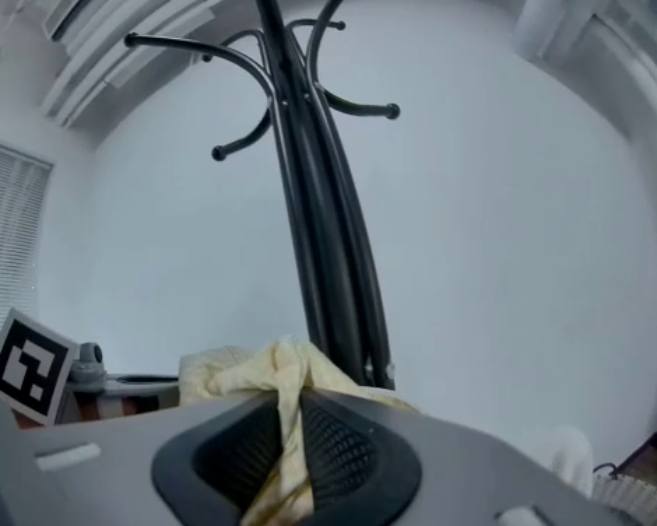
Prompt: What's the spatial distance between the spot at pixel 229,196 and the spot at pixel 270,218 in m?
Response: around 0.188 m

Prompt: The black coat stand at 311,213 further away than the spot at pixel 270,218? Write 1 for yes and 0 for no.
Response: 0

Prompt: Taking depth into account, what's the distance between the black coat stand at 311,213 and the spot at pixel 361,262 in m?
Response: around 0.047 m

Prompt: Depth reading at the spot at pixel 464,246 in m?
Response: around 0.522 m

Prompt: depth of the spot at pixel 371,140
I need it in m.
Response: around 0.609 m

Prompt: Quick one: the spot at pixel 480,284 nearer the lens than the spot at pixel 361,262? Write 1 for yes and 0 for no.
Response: 0

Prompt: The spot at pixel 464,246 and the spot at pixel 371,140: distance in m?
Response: around 0.401 m

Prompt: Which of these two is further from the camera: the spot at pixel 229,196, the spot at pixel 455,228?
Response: the spot at pixel 229,196

